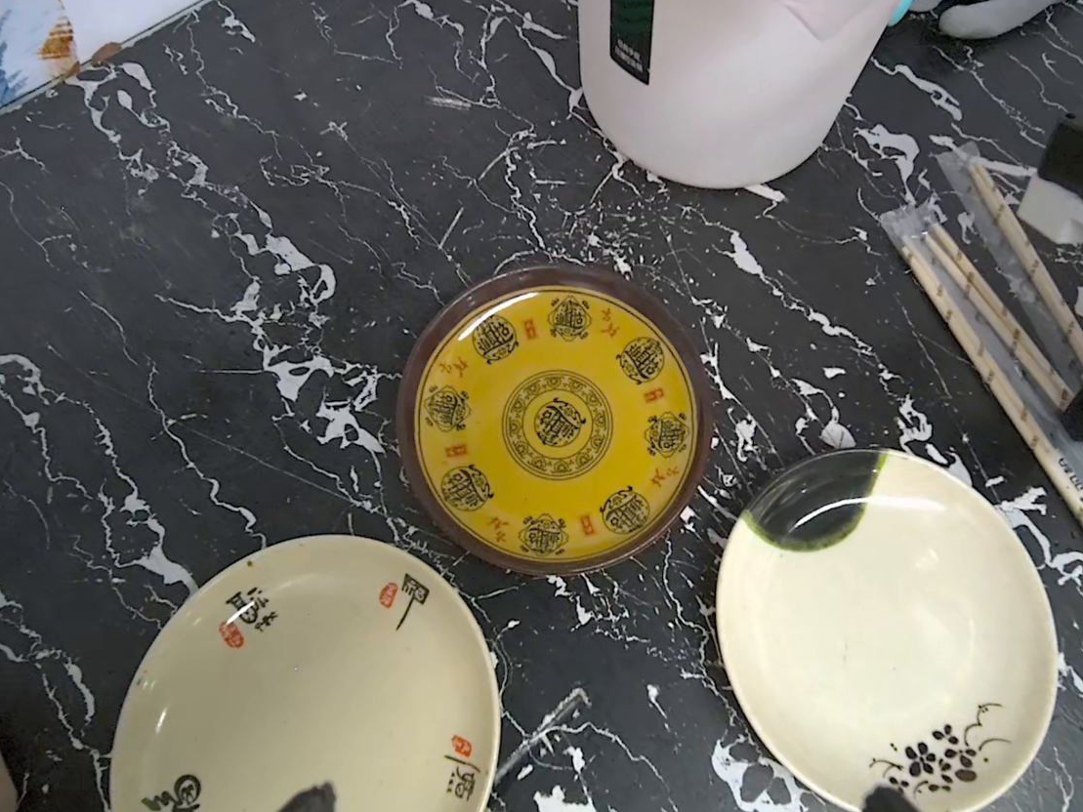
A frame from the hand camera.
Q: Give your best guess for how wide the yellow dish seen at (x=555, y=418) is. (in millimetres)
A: 147 mm
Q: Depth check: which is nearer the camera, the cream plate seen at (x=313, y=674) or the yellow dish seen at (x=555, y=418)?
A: the cream plate
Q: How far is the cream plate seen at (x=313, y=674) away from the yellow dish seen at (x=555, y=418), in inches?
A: 5.9 in
